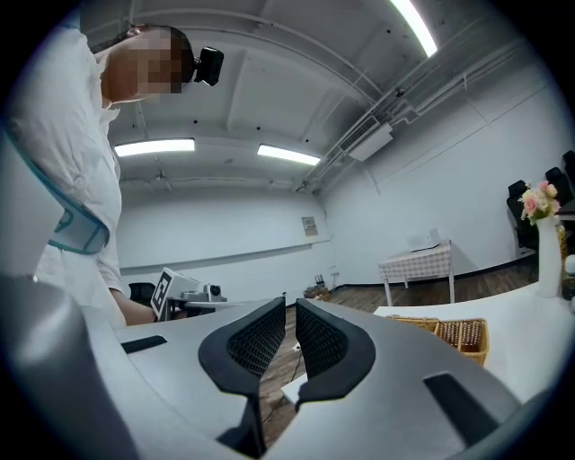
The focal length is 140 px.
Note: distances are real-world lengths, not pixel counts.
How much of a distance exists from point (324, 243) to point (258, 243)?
79.29 inches

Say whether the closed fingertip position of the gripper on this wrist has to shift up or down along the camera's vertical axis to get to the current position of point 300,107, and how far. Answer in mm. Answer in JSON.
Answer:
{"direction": "up", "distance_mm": 2167}

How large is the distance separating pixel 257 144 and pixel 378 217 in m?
2.902

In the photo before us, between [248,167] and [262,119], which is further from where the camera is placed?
[248,167]

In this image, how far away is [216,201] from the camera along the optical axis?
286.8cm

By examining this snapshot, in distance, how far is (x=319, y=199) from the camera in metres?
4.327

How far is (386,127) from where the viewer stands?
5.487 ft

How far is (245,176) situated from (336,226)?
2.783m

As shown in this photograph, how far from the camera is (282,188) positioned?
12.349 ft

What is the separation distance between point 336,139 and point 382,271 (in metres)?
2.835

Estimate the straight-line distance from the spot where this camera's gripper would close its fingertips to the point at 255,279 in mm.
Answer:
2989

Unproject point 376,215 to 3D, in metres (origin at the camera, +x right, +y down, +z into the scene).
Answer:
(2.016, -0.375, 2.699)

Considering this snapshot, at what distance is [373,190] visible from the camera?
2698 mm

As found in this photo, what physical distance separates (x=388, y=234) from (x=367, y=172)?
1.452 metres

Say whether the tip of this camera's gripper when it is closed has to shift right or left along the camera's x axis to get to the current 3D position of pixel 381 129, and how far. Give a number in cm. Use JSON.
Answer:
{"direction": "right", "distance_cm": 165.2}

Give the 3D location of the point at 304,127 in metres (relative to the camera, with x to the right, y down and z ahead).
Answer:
(0.336, -2.033, 2.235)

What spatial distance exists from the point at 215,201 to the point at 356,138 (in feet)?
10.433

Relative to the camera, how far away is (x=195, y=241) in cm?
246.8

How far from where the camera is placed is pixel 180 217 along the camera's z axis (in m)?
2.425

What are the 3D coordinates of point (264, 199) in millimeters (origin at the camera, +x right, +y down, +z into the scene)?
(-573, -827, 3419)

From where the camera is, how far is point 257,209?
3.260 m

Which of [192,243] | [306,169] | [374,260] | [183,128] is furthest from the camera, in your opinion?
[306,169]

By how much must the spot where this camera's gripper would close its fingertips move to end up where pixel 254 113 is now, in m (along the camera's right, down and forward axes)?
(-0.519, -1.995, 1.671)

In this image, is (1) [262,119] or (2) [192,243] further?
(2) [192,243]

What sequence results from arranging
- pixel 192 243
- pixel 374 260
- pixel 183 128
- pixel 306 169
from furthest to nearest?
pixel 306 169
pixel 374 260
pixel 192 243
pixel 183 128

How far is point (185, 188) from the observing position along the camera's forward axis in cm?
260.5
